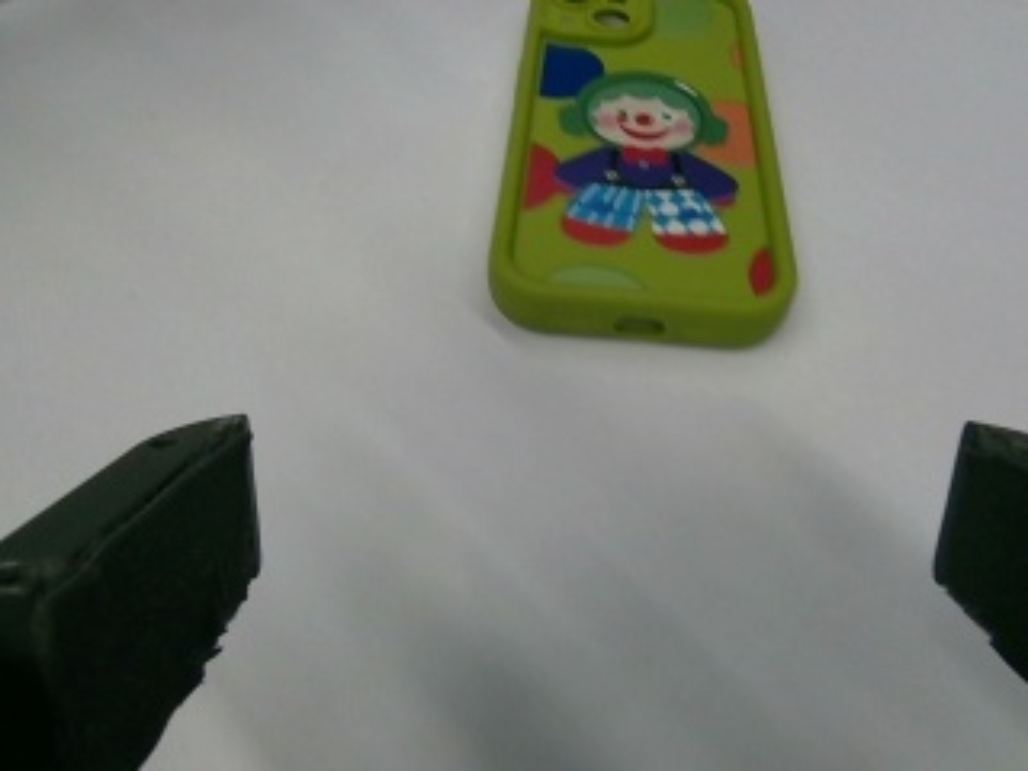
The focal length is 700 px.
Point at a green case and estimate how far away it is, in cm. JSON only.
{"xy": [644, 239], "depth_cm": 17.5}
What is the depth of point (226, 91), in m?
0.23
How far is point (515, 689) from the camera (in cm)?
12.8
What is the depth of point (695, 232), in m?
0.18
